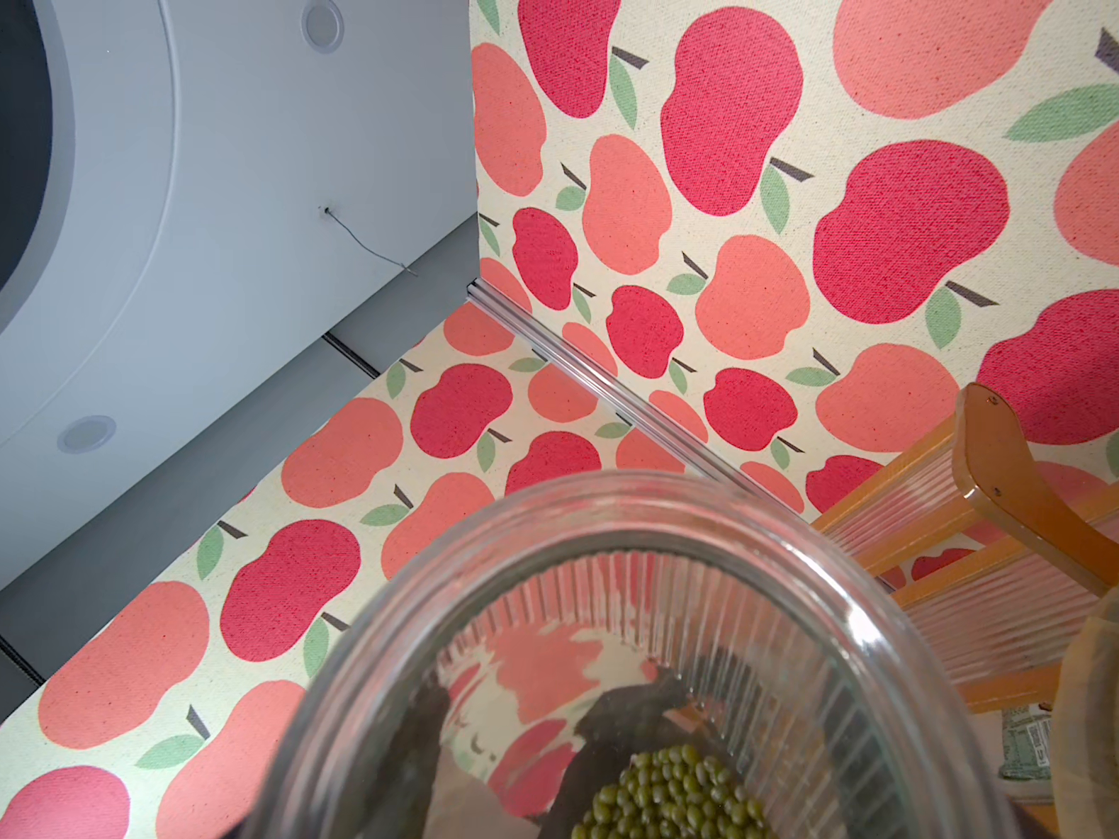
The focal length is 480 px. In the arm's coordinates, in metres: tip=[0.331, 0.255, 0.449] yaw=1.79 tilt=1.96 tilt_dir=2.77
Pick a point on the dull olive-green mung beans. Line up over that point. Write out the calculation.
Dull olive-green mung beans: at (672, 803)
Where the gripper would land: (700, 744)
Error right in the image ≈ -0.011 m
Error up in the image ≈ -0.002 m
Image right, in the arm's axes = (cos(yaw), sin(yaw)) = (cos(1.79), sin(1.79)) = (-0.217, 0.976)
Image up, in the arm's axes = (-sin(yaw), cos(yaw)) = (-0.976, -0.217)
Move = error right · image right + error up · image up = -0.011 · (-0.217, 0.976) + (-0.002) · (-0.976, -0.217) = (0.004, -0.010) m
Target = tip + move = (0.331, 0.255) + (0.004, -0.010) = (0.335, 0.245) m
Distance to move = √(0.004² + (-0.010)²) = 0.011 m
Already lined up (within 0.02 m)? 0.011 < 0.02, so yes
